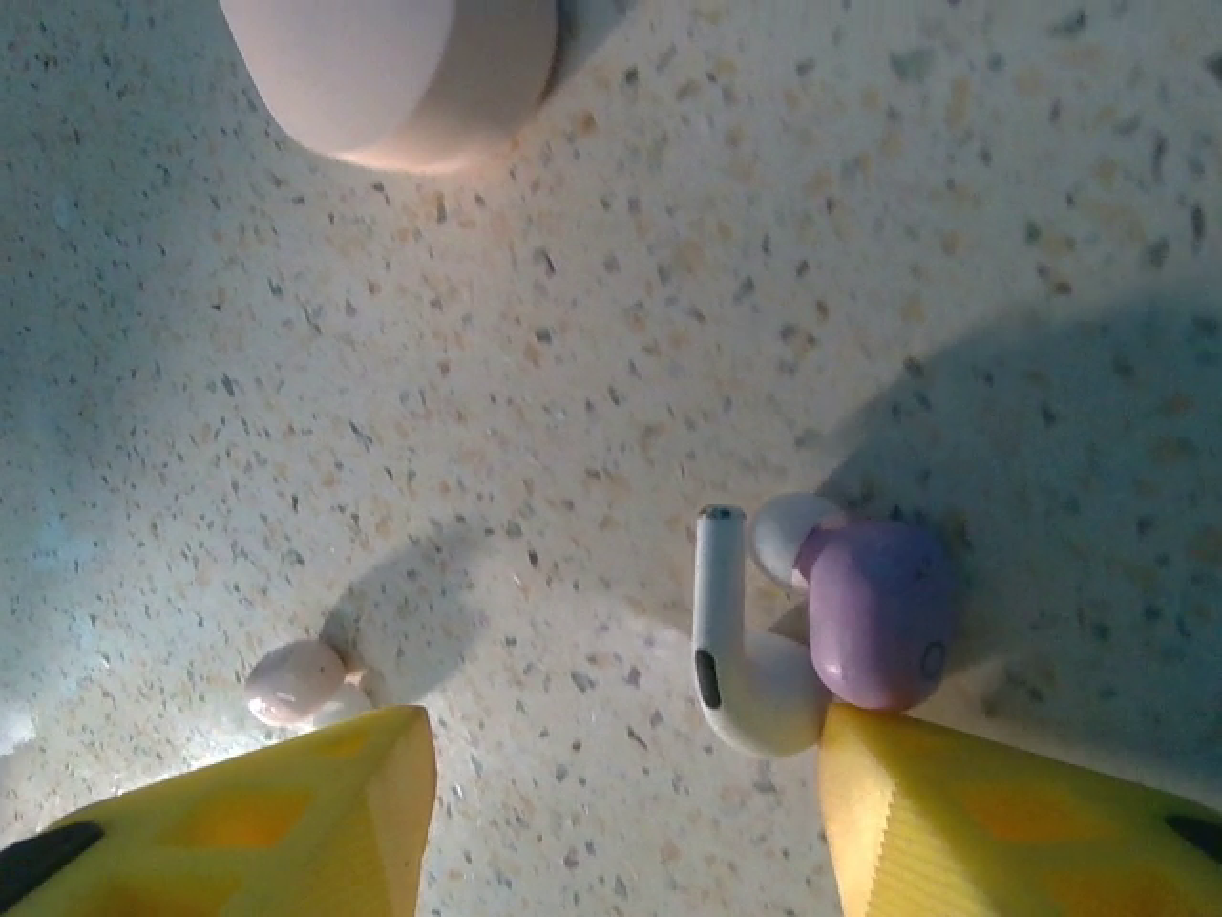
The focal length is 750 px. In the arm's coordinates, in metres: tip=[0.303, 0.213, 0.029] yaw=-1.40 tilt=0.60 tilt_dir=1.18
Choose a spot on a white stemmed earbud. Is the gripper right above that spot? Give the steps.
White stemmed earbud: pixel (736, 660)
Spot straight below the gripper: (689, 685)
Error right in the picture ≈ 0.012 m
Error up in the picture ≈ 0.011 m
Picture right, in the arm's axes = (cos(yaw), sin(yaw)) = (cos(-1.40), sin(-1.40)) = (0.170, -0.985)
Picture up, in the arm's axes = (-sin(yaw), cos(yaw)) = (0.985, 0.170)
Move = error right * picture right + error up * picture up = 0.012 * (0.170, -0.985) + 0.011 * (0.985, 0.170) = (0.013, -0.010) m
Goal = tip + move = (0.303, 0.213) + (0.013, -0.010) = (0.316, 0.203) m
Length of the move = sqrt(0.013^2 + (-0.010)^2) = 0.016 m
Lined up (within 0.02 m)? 0.016 < 0.02, so yes
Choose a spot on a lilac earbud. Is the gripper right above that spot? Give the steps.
Lilac earbud: pixel (883, 612)
Spot straight below the gripper: (689, 685)
Error right in the picture ≈ 0.029 m
Error up in the picture ≈ 0.019 m
Picture right, in the arm's axes = (cos(yaw), sin(yaw)) = (cos(-1.40), sin(-1.40)) = (0.170, -0.985)
Picture up, in the arm's axes = (-sin(yaw), cos(yaw)) = (0.985, 0.170)
Move = error right * picture right + error up * picture up = 0.029 * (0.170, -0.985) + 0.019 * (0.985, 0.170) = (0.024, -0.025) m
Goal = tip + move = (0.303, 0.213) + (0.024, -0.025) = (0.327, 0.188) m
Length of the move = sqrt(0.024^2 + (-0.025)^2) = 0.035 m
Lined up (within 0.02 m)? 0.035 >= 0.02, so no
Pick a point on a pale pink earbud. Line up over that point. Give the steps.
Pale pink earbud: pixel (296, 682)
Spot straight below the gripper: (689, 685)
Error right in the picture ≈ -0.077 m
Error up in the picture ≈ -0.013 m
Picture right, in the arm's axes = (cos(yaw), sin(yaw)) = (cos(-1.40), sin(-1.40)) = (0.170, -0.985)
Picture up, in the arm's axes = (-sin(yaw), cos(yaw)) = (0.985, 0.170)
Move = error right * picture right + error up * picture up = -0.077 * (0.170, -0.985) + (-0.013) * (0.985, 0.170) = (-0.026, 0.074) m
Goal = tip + move = (0.303, 0.213) + (-0.026, 0.074) = (0.277, 0.287) m
Length of the move = sqrt((-0.026)^2 + 0.074^2) = 0.078 m
Lined up already (within 0.02 m)? 0.078 >= 0.02, so no
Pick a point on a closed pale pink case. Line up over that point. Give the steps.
Closed pale pink case: pixel (392, 67)
Spot straight below the gripper: (689, 685)
Error right in the picture ≈ -0.026 m
Error up in the picture ≈ 0.082 m
Picture right, in the arm's axes = (cos(yaw), sin(yaw)) = (cos(-1.40), sin(-1.40)) = (0.170, -0.985)
Picture up, in the arm's axes = (-sin(yaw), cos(yaw)) = (0.985, 0.170)
Move = error right * picture right + error up * picture up = -0.026 * (0.170, -0.985) + 0.082 * (0.985, 0.170) = (0.076, 0.040) m
Goal = tip + move = (0.303, 0.213) + (0.076, 0.040) = (0.379, 0.253) m
Length of the move = sqrt(0.076^2 + 0.040^2) = 0.086 m
Lined up already (within 0.02 m)? 0.086 >= 0.02, so no
